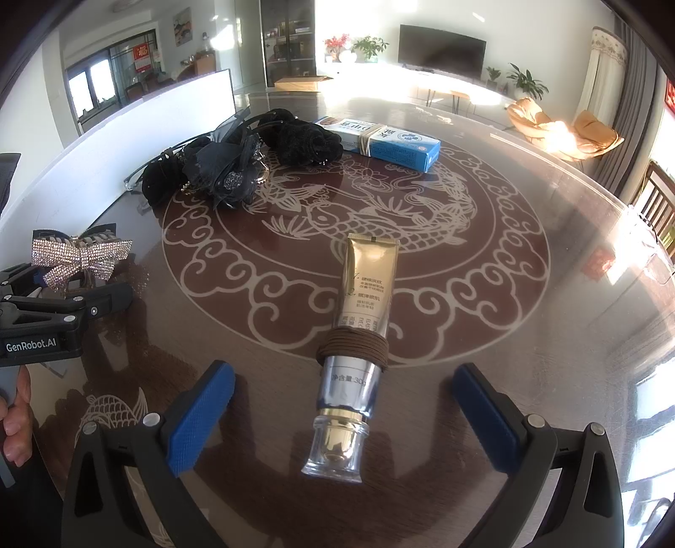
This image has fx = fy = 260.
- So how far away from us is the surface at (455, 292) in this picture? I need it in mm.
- about 142 mm
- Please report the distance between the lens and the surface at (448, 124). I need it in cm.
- about 33.9 cm
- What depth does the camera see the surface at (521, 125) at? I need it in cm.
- about 118.9 cm
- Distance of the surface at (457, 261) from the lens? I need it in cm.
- about 15.6 cm
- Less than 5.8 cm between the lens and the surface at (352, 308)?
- no
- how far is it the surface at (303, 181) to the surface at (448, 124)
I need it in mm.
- about 302 mm
